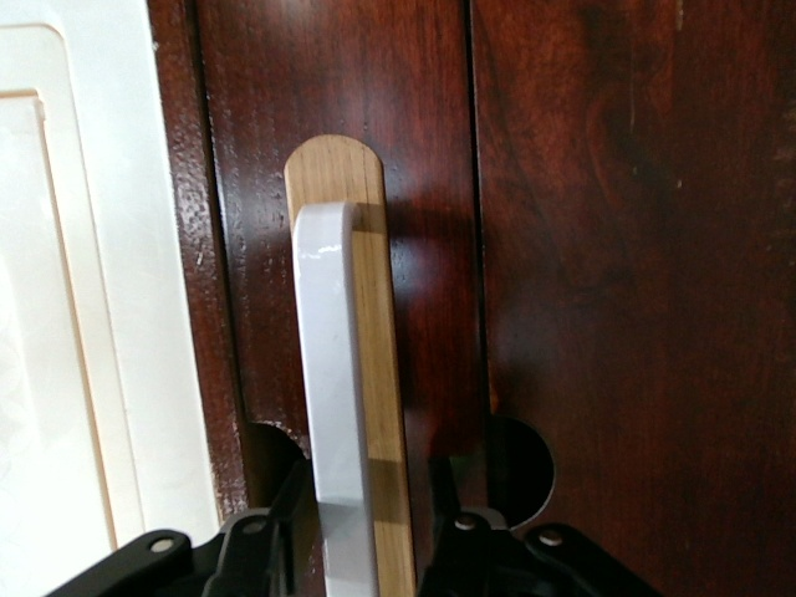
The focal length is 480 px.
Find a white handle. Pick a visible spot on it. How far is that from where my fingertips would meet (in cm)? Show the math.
Where the fingertips would meet: pixel (365, 459), depth ≈ 16.3 cm
White handle: pixel (321, 235), depth ≈ 11.9 cm
Forward = object depth - fingertip depth = 11.9 - 16.3 = -4.4 cm
Right of the fingertips ≈ -0.8 cm
Down from the fingertips ≈ -7.0 cm
Total distance = √(forward² + right² + down²) = √((-4.4)² + (-0.8)² + (-7.0)²) = 8.3 cm
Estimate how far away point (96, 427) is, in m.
0.169
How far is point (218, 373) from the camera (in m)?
0.159
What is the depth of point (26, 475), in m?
0.176
